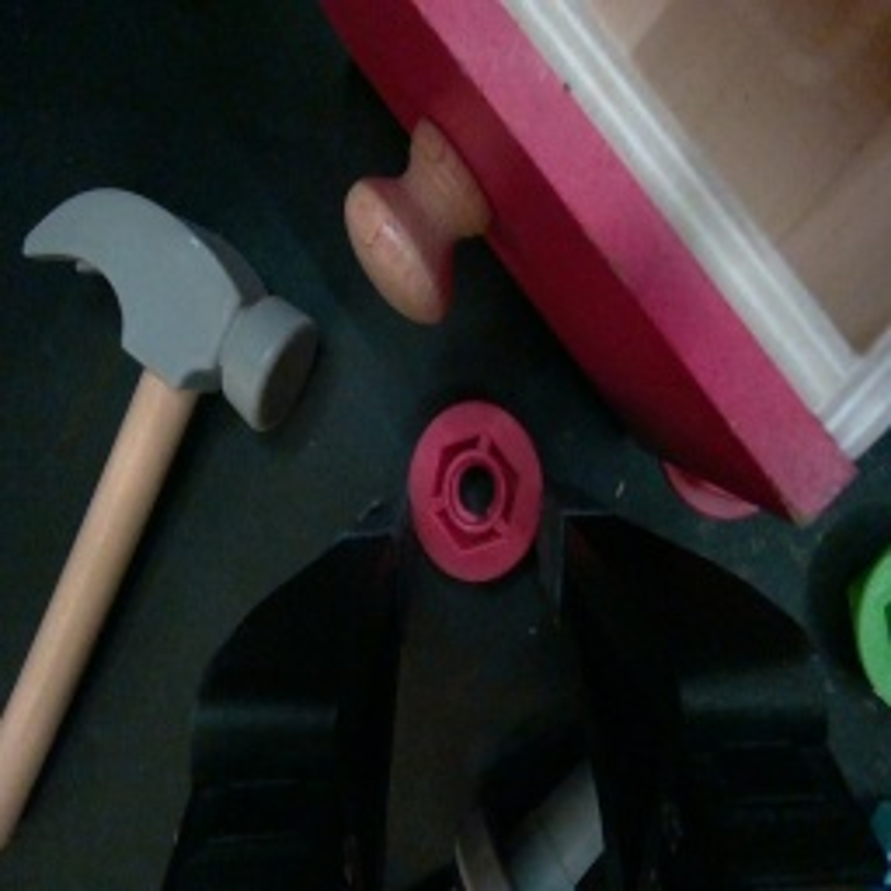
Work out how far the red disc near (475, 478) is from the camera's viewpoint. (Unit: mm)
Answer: About 144 millimetres.
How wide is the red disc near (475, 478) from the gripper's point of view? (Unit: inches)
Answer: About 1.3 inches.
